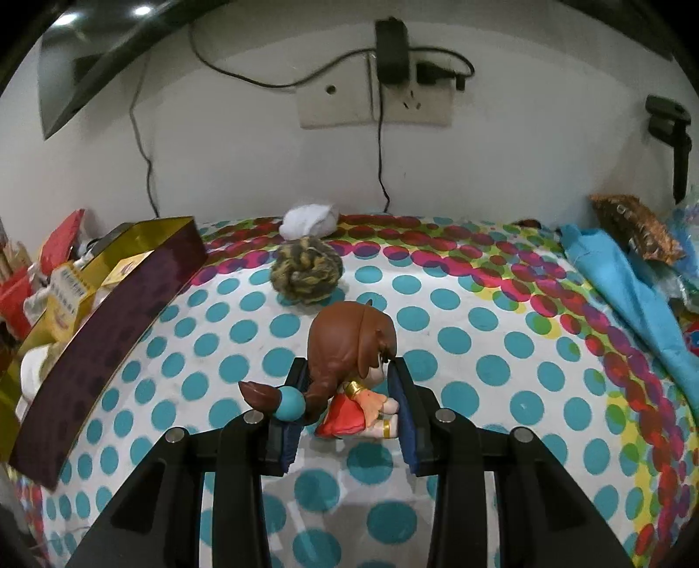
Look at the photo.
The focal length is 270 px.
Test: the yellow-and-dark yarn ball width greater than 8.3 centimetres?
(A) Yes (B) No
(B)
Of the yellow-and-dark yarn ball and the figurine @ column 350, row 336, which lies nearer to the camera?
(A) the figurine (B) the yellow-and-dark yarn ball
(A)
